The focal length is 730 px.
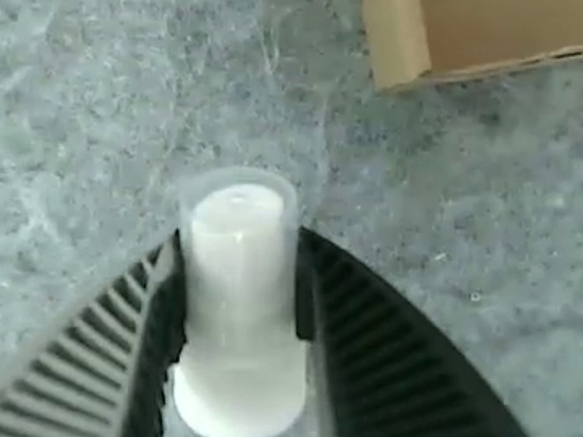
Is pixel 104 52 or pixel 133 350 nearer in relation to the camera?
pixel 133 350

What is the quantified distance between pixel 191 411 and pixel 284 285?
0.103 ft

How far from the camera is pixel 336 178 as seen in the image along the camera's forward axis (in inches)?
9.41

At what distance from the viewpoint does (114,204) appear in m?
0.242

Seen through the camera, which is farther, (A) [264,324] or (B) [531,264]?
(B) [531,264]

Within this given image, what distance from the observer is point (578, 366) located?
0.789ft

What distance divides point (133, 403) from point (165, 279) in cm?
3.0

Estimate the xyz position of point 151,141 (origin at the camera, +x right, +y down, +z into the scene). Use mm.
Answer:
(-46, -25, 240)

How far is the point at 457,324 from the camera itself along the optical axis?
0.788ft

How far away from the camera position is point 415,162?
0.782ft

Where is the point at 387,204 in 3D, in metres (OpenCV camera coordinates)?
(0.032, -0.005, 0.239)

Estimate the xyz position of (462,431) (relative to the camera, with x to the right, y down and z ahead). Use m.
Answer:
(0.020, 0.025, 0.089)

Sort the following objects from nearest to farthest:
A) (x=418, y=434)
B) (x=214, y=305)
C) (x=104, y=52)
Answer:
(x=418, y=434), (x=214, y=305), (x=104, y=52)

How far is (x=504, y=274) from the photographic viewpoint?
0.239 metres

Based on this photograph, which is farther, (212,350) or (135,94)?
(135,94)

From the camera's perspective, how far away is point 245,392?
0.456ft

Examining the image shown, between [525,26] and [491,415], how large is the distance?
0.599ft

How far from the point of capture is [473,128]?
23.7cm

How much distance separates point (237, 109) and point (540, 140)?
9.9cm

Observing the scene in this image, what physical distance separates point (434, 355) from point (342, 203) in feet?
0.450

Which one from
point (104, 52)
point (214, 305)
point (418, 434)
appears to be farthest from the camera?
point (104, 52)

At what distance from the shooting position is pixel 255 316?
134 mm
